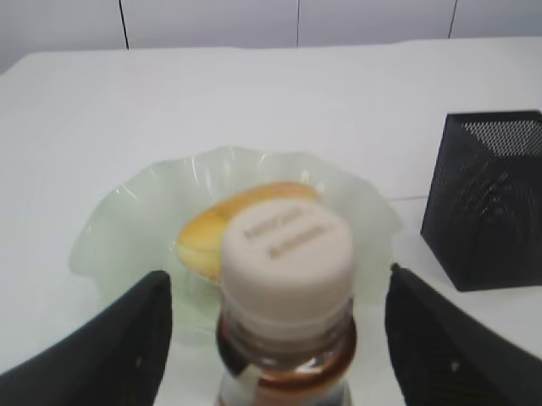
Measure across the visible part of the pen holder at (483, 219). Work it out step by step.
Real span ~ 13.4 cm
Opposite edges: (481, 113), (481, 288)
Apparent span = 288 - 113 = 175 px
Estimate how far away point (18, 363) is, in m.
0.26
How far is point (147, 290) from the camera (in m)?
0.10
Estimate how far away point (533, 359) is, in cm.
7.4
